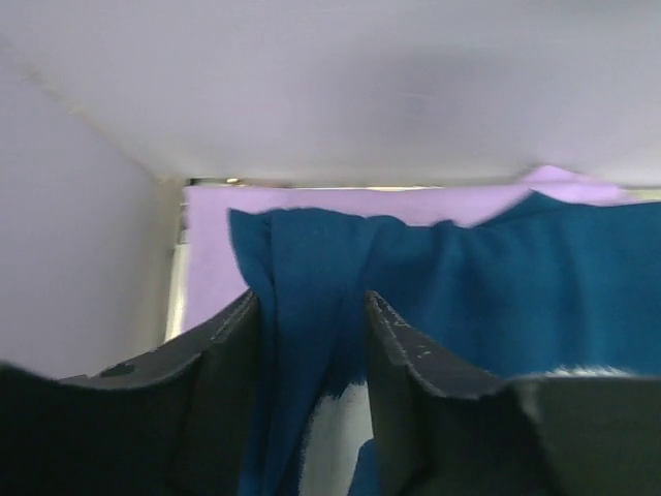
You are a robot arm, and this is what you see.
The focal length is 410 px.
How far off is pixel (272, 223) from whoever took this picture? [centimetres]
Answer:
I'd say 18.2 centimetres.
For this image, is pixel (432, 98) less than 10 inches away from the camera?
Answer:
Yes
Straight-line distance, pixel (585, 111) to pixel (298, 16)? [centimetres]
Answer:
Roughly 12.9 centimetres.
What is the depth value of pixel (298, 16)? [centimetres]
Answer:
The camera is 12.9 centimetres from pixel (298, 16).
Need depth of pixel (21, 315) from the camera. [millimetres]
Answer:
168 millimetres.
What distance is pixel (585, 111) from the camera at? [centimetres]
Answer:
Roughly 17.3 centimetres.
